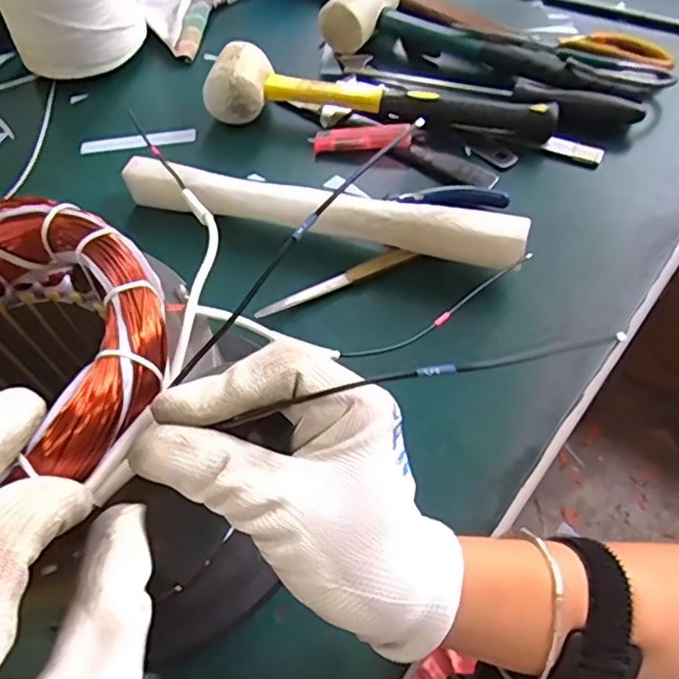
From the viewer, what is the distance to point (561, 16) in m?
0.608

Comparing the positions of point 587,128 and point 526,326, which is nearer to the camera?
point 526,326

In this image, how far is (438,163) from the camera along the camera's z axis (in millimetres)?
497

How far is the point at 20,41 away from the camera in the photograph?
56.3 cm

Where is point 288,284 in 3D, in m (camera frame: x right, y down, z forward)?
(-0.037, -0.039, 0.443)

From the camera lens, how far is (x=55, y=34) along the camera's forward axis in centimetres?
54.6

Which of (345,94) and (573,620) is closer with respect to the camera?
(573,620)

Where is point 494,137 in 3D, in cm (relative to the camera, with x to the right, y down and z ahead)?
(12.6, -16.4, 50.5)

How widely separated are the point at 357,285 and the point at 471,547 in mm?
224

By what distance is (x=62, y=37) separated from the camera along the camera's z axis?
1.798ft

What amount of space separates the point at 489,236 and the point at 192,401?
26.5 cm

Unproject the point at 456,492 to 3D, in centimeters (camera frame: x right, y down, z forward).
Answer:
(6.7, 8.7, 34.9)

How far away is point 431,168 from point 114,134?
0.923ft

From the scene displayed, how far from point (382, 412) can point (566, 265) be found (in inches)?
10.71

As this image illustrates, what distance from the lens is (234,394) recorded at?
197 millimetres

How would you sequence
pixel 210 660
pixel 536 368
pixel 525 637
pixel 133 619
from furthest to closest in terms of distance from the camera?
pixel 536 368
pixel 210 660
pixel 525 637
pixel 133 619

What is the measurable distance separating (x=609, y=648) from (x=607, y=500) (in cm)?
94.5

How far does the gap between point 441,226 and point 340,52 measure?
273mm

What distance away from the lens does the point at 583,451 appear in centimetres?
116.9

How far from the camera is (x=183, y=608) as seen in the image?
1.023ft

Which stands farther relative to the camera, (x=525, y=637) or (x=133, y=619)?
(x=525, y=637)

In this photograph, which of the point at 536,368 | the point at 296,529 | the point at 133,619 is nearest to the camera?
the point at 133,619

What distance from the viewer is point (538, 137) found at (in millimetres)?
498
